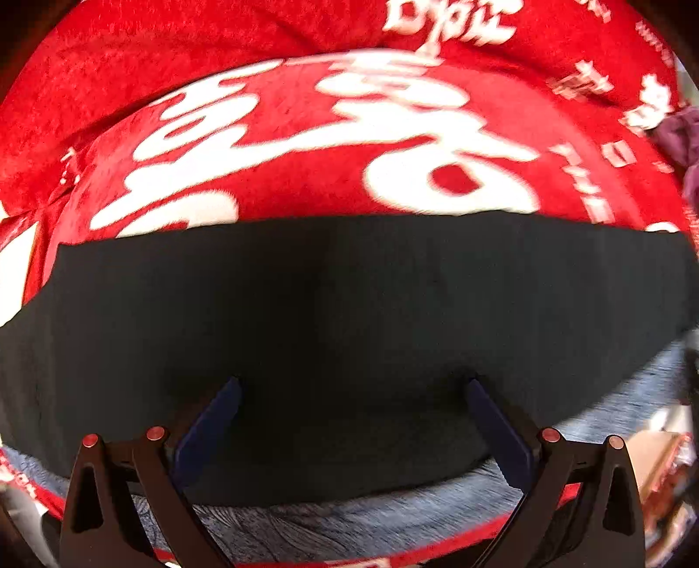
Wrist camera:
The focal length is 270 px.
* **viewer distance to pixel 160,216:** 6.0 inches
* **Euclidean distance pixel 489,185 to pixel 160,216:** 9.2 inches
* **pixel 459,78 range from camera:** 8.7 inches
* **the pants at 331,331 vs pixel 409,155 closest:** the pants at 331,331
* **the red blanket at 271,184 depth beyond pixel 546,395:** 1.6 inches
